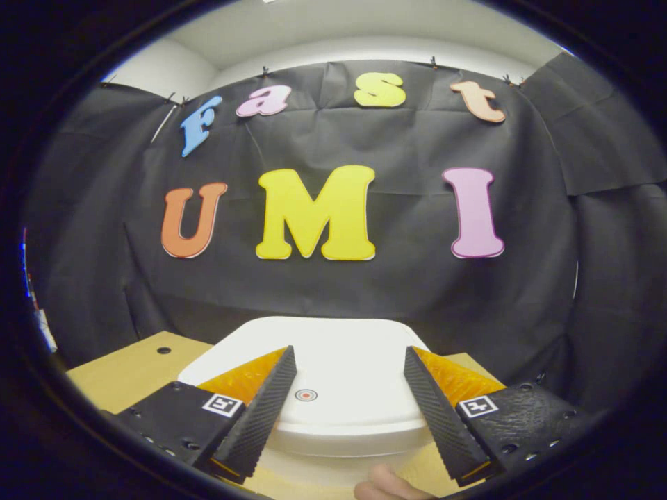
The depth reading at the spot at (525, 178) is 19.2 in.
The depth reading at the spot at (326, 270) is 24.1 in.
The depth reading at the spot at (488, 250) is 19.8 in.
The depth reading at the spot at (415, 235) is 22.5 in.
